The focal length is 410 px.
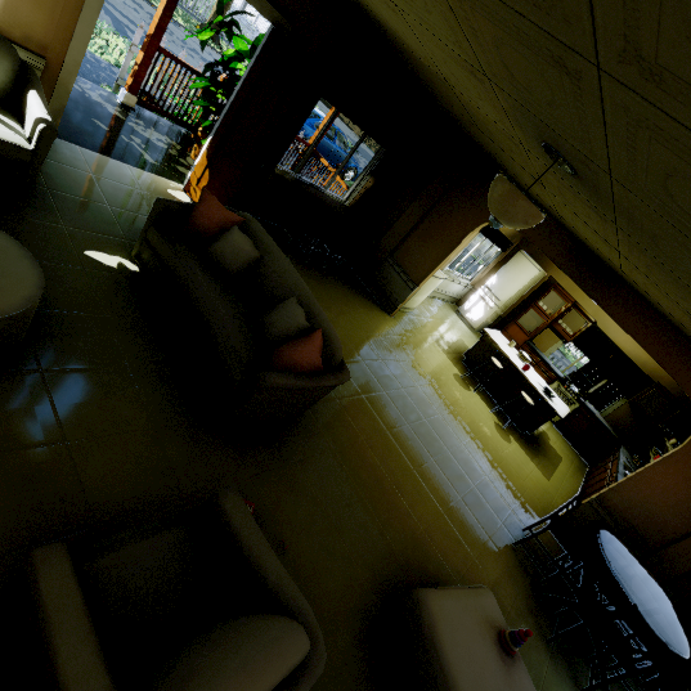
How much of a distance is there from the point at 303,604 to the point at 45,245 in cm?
315

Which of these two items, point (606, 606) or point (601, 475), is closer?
point (606, 606)

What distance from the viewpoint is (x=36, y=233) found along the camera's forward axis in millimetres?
3207

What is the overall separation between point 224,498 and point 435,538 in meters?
2.59

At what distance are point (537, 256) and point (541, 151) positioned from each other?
8309 millimetres

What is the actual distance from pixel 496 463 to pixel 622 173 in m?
4.68

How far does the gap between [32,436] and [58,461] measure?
185 mm

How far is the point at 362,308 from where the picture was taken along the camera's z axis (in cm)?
663

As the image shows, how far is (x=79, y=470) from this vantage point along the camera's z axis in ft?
7.26

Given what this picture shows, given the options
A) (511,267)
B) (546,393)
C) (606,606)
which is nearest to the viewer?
(606,606)

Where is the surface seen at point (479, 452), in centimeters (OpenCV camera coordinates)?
(190, 152, 573)

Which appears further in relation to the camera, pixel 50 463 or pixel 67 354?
pixel 67 354

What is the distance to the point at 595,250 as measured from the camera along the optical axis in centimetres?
503

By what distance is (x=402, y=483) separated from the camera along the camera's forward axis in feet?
13.2

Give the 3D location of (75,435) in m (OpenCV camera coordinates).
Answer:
(-1.51, 0.51, 2.33)

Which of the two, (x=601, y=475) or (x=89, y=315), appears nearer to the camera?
(x=89, y=315)

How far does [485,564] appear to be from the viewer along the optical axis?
13.1 ft

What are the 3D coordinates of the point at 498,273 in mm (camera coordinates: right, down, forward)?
(3873, -1796, 10322)

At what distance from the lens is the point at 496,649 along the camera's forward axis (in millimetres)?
2709

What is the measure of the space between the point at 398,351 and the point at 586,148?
438cm

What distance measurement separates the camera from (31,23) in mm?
3498

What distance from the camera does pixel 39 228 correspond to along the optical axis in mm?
3262

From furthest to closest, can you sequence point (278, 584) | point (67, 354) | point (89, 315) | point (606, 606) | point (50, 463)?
point (606, 606) → point (89, 315) → point (67, 354) → point (50, 463) → point (278, 584)
